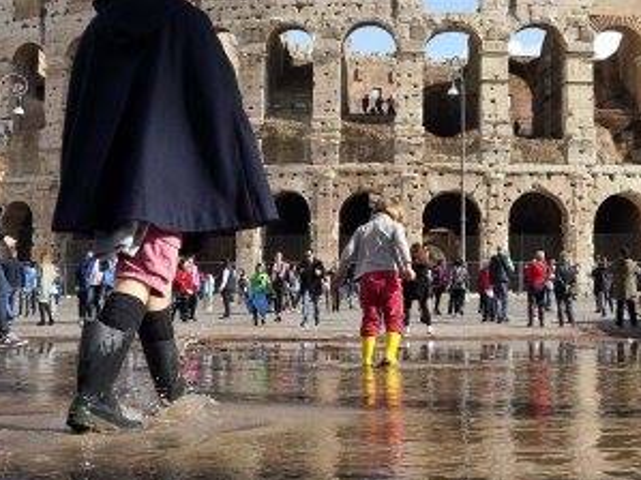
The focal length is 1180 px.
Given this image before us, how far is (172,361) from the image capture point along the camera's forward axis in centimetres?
434

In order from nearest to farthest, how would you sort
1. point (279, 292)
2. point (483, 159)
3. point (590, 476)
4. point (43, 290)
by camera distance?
point (590, 476)
point (43, 290)
point (279, 292)
point (483, 159)

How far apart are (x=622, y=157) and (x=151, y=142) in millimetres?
29249

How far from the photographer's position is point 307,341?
14.0 m

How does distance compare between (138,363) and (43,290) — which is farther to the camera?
(43,290)

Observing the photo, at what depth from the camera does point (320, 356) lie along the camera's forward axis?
32.1ft

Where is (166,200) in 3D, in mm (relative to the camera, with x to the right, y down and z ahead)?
(-479, -127, 3759)

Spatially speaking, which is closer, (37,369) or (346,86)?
(37,369)

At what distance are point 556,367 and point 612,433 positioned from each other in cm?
418

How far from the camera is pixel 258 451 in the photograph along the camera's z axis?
3.26 m

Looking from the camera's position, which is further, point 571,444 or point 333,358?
point 333,358

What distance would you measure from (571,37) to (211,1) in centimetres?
998

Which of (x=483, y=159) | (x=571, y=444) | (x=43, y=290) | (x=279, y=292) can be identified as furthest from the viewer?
(x=483, y=159)

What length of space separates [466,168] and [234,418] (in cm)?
2745

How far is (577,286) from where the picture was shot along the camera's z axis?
30902 millimetres

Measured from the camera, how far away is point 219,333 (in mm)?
16878

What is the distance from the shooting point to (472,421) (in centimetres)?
415

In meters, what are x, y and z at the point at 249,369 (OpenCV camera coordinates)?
(-0.44, 0.82, 7.69)

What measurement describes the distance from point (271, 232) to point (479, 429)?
3068 cm

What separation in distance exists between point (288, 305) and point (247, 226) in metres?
24.4

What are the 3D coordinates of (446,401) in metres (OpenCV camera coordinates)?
(0.54, 0.68, 5.00)

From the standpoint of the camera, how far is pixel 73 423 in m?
3.62

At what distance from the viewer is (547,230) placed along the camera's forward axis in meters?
35.0
